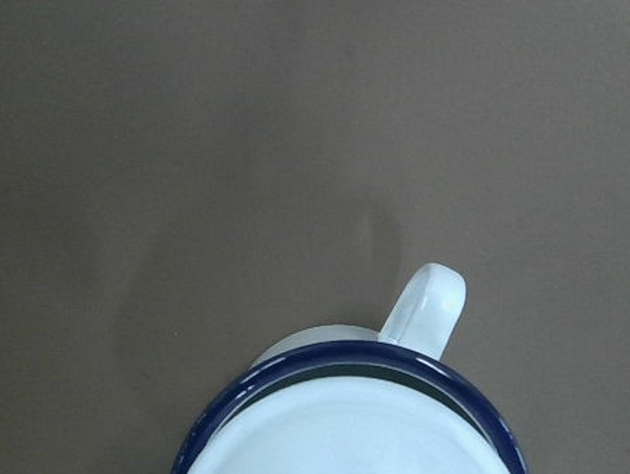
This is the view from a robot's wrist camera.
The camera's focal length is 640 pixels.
how far away is the spot at pixel (331, 22) from the camera in this shot
Report lengths in cm. Round it.
Answer: 29 cm
How far away does the spot at pixel (184, 81) sit from the point where this was shot? Report lengths in cm. Round it.
Answer: 29 cm
Distance of the spot at pixel (269, 345) from the lens? Report lengths in cm. Round it.
Answer: 29 cm
